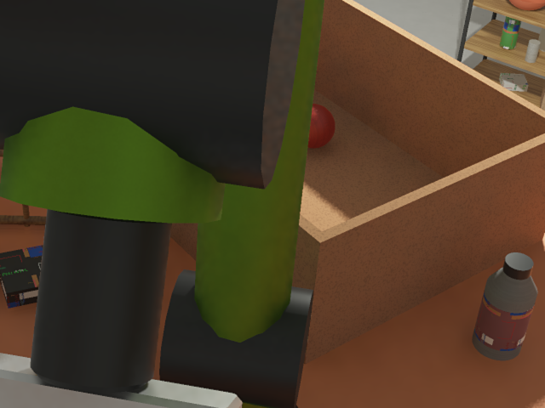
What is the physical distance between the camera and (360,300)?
110.2 cm

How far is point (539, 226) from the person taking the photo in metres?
1.283

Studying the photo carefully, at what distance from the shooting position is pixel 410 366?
3.629ft

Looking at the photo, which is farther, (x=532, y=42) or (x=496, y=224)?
(x=532, y=42)

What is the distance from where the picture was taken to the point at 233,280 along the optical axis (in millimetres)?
820

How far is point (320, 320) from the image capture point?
1.071m

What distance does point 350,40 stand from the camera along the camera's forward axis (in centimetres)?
146.5

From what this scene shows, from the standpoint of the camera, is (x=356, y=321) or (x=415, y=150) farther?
(x=415, y=150)

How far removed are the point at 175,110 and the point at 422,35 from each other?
352.4 cm

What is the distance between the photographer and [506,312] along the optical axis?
108.2cm

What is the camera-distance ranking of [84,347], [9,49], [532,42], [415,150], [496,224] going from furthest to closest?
[532,42] → [415,150] → [496,224] → [84,347] → [9,49]

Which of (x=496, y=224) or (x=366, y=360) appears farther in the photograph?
(x=496, y=224)

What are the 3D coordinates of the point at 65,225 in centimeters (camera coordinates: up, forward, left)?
(-0.8, 36.7, 7.5)

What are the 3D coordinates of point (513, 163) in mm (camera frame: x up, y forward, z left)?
(46, 1158, -277)

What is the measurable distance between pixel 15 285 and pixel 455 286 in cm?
51.6

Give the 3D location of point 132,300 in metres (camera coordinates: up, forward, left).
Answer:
(-0.035, 0.371, 0.051)

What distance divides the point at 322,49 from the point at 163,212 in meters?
1.201

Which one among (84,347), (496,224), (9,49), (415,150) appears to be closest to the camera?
(9,49)

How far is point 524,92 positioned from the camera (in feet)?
11.278

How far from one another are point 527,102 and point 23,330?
66.1 cm

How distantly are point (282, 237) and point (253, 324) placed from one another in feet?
0.283

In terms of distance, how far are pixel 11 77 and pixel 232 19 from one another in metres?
0.078

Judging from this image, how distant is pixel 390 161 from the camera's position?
1.425 m
